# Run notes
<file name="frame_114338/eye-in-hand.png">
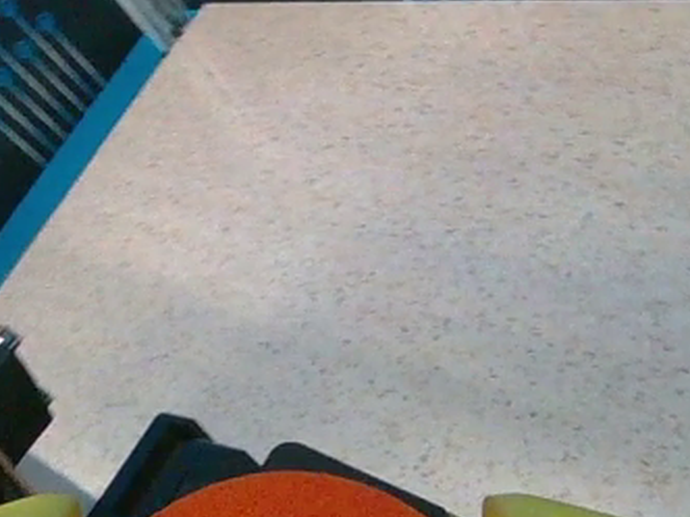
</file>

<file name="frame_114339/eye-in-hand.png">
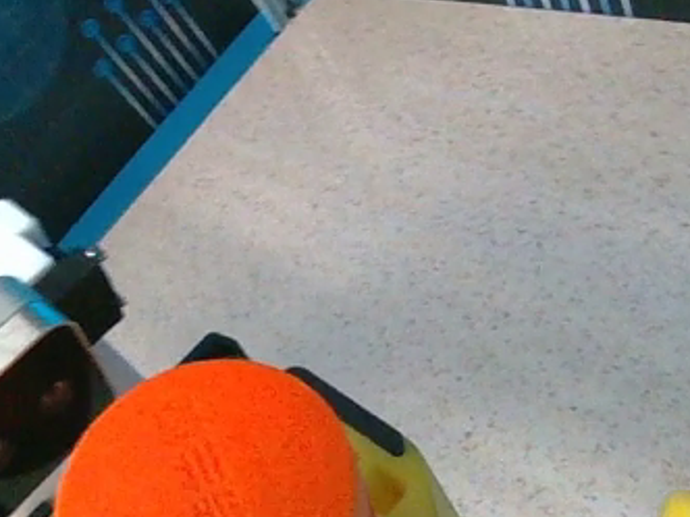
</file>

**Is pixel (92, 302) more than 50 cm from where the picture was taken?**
no

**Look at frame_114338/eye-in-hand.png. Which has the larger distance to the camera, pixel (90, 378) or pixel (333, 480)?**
pixel (90, 378)

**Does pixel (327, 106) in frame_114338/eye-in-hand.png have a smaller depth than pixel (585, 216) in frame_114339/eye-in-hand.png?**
no

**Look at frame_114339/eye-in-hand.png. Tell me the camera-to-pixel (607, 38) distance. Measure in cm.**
64.4 cm

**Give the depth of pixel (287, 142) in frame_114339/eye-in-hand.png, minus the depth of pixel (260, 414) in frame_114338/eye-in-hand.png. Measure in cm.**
23.8 cm

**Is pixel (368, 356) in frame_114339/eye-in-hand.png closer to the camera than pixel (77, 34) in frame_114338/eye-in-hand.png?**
yes

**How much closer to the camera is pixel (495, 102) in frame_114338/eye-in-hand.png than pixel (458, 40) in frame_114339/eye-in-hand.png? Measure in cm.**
15.2 cm

